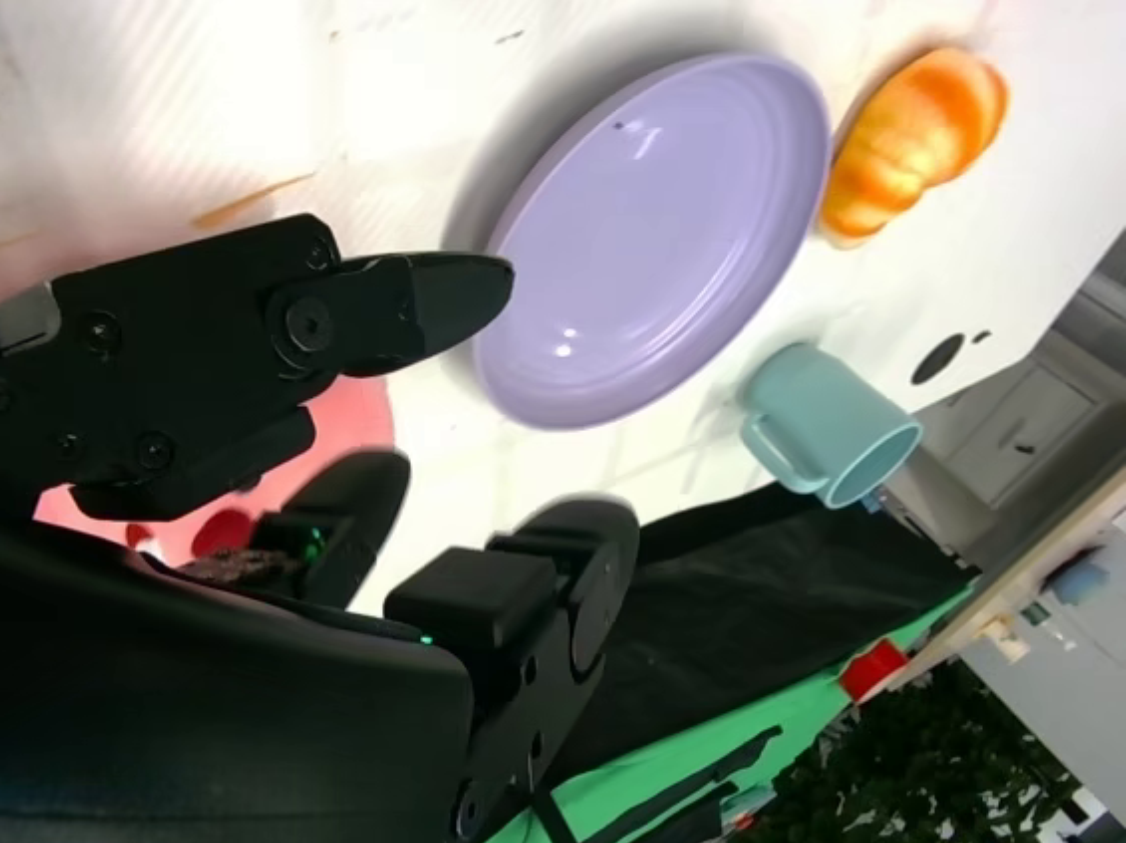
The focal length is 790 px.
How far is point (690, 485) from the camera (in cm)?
61.6
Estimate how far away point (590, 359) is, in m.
0.411
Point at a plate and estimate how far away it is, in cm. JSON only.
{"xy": [650, 234], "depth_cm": 37.3}
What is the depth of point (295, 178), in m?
0.271
